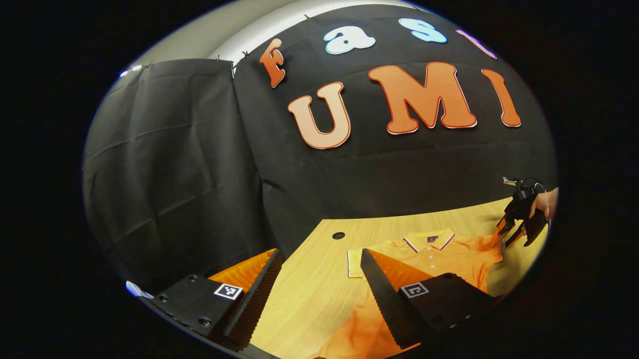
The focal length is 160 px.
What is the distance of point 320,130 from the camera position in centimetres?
68.0

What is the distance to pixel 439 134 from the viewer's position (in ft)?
1.50

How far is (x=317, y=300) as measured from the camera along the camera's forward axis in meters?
0.34

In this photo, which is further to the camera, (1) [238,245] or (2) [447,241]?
(1) [238,245]

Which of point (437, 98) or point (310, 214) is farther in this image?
point (310, 214)

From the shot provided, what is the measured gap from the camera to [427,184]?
0.57m

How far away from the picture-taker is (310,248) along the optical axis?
2.019 feet

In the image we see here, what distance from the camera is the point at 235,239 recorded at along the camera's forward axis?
761mm

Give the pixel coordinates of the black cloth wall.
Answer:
(174,164)

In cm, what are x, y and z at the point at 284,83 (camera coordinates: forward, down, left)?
(63.8, -57.2, 17.3)

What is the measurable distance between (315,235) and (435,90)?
87.7 cm

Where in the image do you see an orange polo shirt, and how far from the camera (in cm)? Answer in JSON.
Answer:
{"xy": [439, 256], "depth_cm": 34.5}

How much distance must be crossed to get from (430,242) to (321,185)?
57.0 centimetres

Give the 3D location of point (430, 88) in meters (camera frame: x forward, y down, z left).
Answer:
(0.381, -0.409, -0.419)

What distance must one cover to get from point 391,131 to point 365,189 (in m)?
0.32

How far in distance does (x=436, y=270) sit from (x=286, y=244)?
2.941ft

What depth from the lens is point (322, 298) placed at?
0.34m

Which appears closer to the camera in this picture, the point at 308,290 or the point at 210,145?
the point at 308,290

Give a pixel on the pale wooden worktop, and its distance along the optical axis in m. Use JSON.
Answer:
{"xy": [309, 294], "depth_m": 0.368}

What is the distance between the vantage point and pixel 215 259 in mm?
645
